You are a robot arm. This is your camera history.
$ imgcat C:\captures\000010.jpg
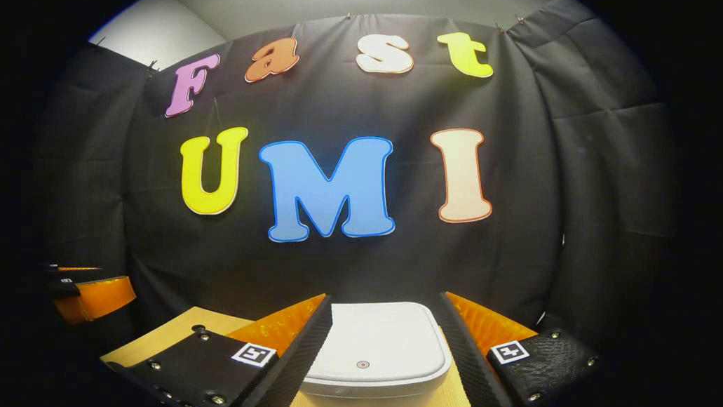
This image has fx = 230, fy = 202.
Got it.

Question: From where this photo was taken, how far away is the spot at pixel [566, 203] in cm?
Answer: 52.5 cm

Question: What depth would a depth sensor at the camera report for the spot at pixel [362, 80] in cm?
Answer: 58.9 cm

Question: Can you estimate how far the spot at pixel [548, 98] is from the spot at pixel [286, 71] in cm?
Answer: 96.6 cm

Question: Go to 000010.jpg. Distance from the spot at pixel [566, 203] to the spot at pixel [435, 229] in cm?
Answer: 49.2 cm

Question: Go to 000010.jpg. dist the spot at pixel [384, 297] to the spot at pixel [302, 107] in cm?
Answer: 66.8 cm

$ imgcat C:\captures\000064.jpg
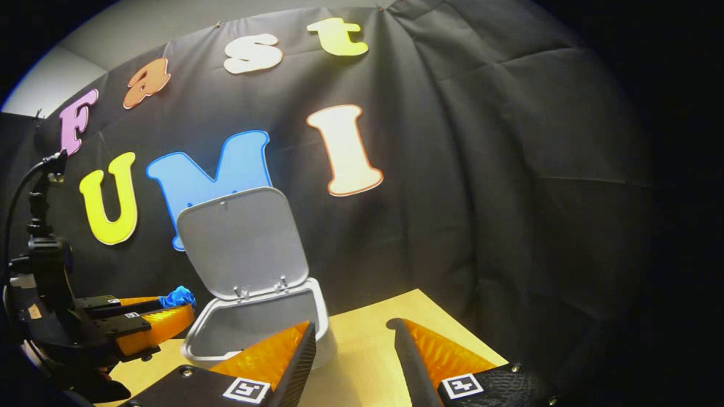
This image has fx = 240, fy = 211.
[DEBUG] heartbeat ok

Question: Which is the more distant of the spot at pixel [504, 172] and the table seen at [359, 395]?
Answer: the spot at pixel [504, 172]

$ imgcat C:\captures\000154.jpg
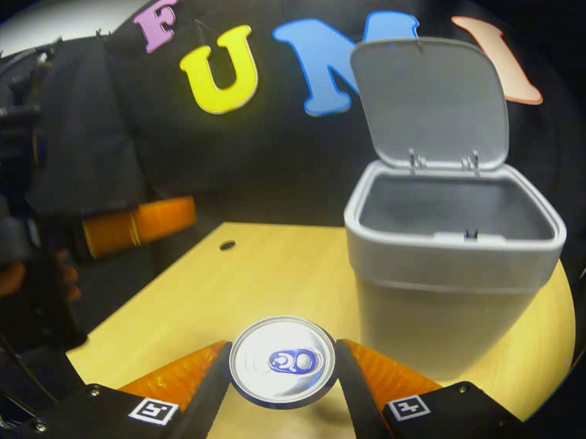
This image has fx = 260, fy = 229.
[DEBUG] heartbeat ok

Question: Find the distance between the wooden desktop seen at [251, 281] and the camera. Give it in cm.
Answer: 56.0 cm

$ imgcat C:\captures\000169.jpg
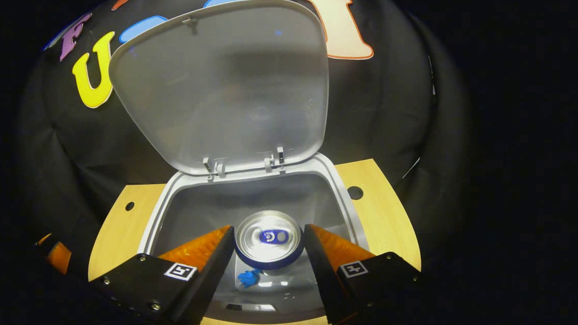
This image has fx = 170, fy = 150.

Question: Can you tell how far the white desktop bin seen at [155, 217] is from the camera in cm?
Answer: 13.0 cm

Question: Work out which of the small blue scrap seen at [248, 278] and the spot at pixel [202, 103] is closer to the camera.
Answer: the spot at pixel [202, 103]

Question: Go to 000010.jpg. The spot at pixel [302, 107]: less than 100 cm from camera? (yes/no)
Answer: yes

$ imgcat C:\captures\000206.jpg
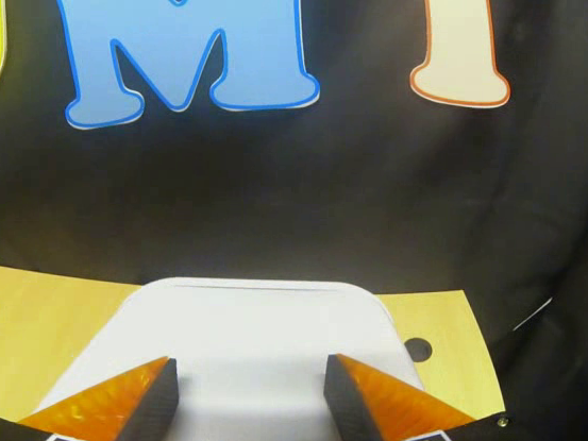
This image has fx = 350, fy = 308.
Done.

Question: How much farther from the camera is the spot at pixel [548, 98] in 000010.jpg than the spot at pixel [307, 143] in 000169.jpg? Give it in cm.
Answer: 36.8 cm

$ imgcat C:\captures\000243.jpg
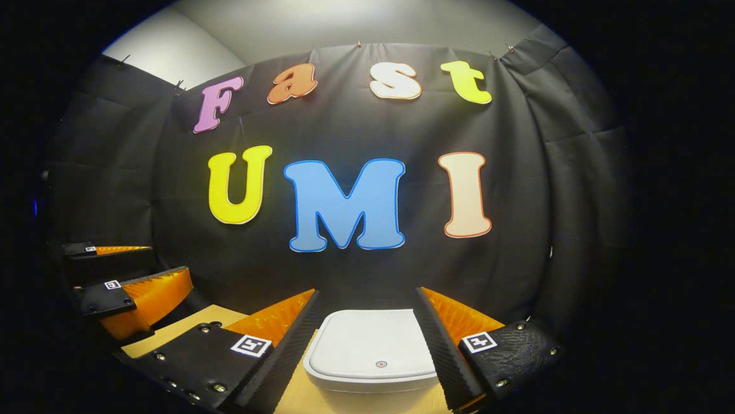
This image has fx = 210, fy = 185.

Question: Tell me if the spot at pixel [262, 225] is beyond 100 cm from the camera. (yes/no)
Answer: no

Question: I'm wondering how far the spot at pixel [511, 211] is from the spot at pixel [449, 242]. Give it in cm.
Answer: 27.9 cm

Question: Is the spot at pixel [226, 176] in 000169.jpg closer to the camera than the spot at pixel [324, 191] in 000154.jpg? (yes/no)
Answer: yes

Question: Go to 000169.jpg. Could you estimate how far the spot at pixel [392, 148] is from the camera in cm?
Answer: 56.5 cm

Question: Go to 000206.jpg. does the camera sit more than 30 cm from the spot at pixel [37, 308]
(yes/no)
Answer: yes

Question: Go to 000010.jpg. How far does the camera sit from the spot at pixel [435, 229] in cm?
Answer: 59.8 cm

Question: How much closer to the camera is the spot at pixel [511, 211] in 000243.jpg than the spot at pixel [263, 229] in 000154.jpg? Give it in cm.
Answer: 19.1 cm

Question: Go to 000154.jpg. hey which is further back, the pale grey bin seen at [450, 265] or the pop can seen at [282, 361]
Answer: the pale grey bin

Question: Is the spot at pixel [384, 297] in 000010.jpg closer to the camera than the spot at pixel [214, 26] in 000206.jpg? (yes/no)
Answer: no

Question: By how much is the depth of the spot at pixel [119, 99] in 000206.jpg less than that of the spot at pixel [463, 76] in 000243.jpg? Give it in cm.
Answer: 25.7 cm

